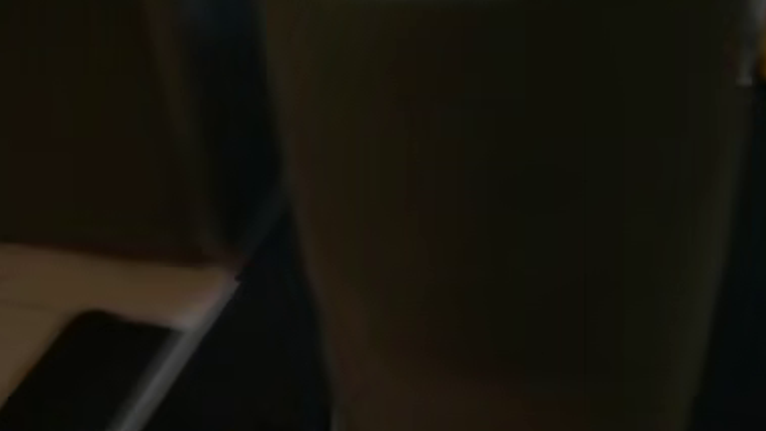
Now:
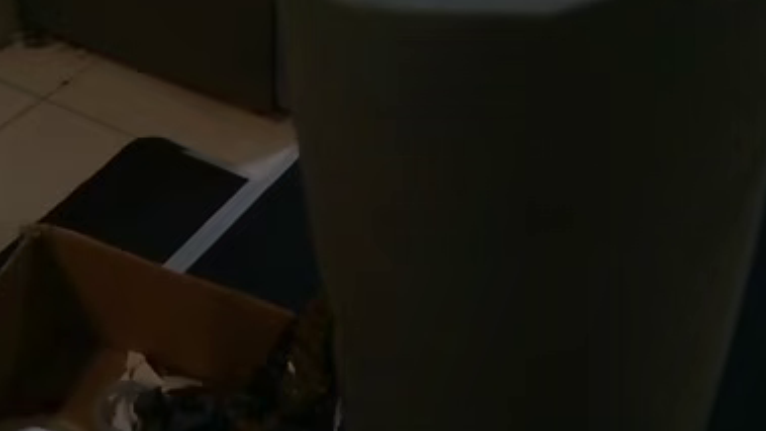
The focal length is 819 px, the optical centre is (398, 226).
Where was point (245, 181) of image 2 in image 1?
[180, 334]
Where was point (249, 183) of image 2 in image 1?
[184, 335]
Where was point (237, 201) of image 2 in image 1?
[177, 354]
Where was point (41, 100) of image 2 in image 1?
out of view
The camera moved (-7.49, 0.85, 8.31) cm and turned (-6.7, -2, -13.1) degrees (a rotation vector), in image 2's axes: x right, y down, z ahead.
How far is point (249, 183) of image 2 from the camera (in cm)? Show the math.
Same point in image 1: (184, 335)
Lens distortion: small
With the camera's turn undone = (184, 335) rotated by (6.7, 2, 13.1) degrees = (207, 192)
Disparity in x = 207 − 249 = -42 px
Pixels from centre = 207 − 398 = -191 px
Depth = (focal length × move right − pixels from centre × move ahead) / disparity = (819 × (-7.49) − (-191) × 8.31) / (-42) = (-6134.31 − (-1587.21)) / (-42) = -4547.1 / (-42) = 108.3 cm
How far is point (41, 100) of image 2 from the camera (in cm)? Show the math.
Same point in image 1: out of view, so can't triangulate
Depth by eye ≈ 119.5 cm
